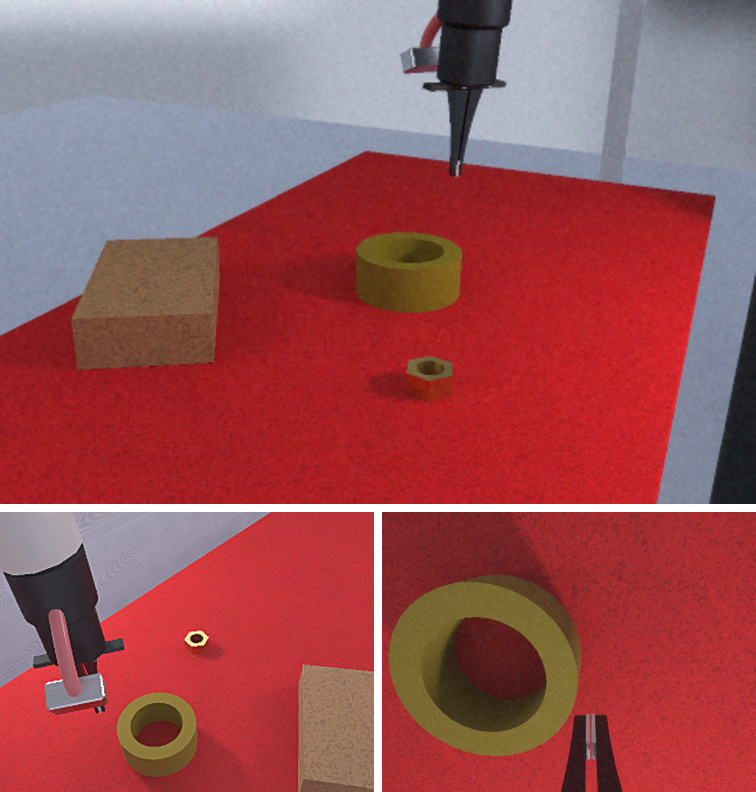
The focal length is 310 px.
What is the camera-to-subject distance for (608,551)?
0.694 ft

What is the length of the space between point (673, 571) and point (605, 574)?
0.046 meters

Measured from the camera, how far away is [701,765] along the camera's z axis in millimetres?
258

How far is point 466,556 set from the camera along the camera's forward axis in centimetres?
22.1

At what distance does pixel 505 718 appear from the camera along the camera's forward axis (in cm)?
22.3

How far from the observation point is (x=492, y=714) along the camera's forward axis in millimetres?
228

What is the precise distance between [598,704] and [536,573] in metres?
0.109

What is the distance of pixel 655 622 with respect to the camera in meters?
0.223

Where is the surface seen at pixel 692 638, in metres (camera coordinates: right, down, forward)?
(0.090, -0.010, 0.224)

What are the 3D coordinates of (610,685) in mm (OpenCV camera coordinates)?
(33, 26, 241)

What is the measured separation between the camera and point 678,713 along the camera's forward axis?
0.244m

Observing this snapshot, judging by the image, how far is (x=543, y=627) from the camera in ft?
0.596

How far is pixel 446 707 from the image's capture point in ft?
0.691

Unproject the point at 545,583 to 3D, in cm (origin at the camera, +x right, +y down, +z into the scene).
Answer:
(-1.6, -4.7, 22.2)
